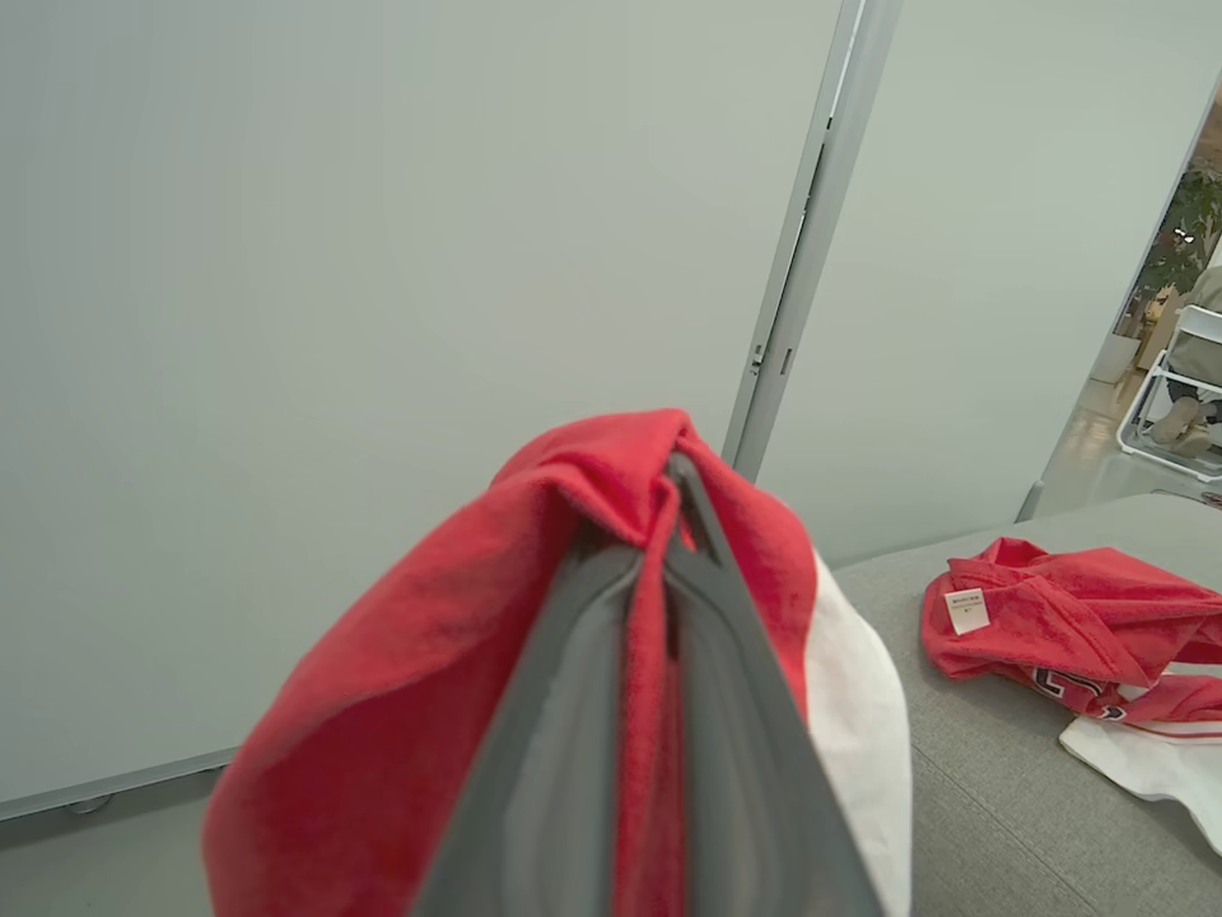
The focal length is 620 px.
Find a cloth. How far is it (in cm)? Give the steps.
Location: (1100, 619)
Edge pixels: (1082, 758), (1197, 585)
Span in the image = √((1197 − 1082)² + (758 − 585)²) = 208 px
Real span ≈ 13.7 cm
Depth = focal length × real span / span in the image = 620 × 13.7 / 208 = 40.8 cm
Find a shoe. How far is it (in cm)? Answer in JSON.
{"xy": [1172, 424], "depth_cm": 293.5}
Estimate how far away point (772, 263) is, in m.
0.71
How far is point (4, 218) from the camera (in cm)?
35.1
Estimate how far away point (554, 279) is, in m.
0.57
